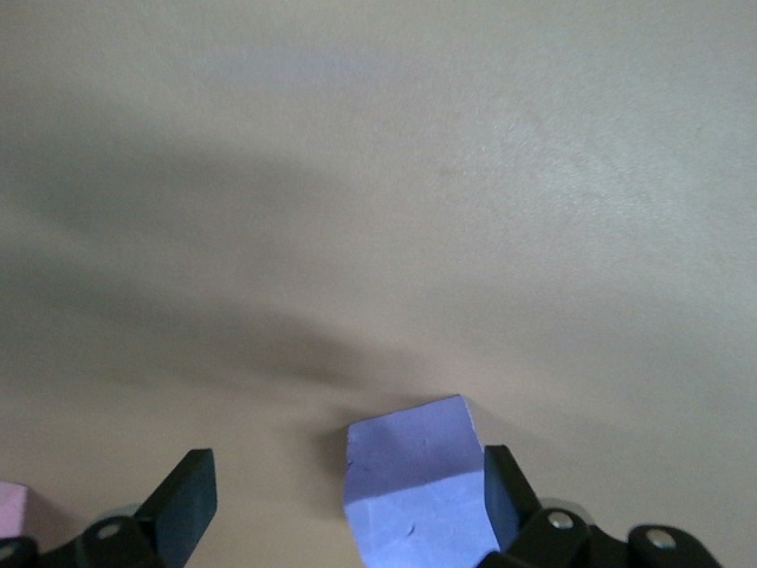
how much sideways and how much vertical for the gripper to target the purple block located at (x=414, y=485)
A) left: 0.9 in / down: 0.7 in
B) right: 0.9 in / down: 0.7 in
B

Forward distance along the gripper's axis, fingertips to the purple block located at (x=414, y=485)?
0.3 in

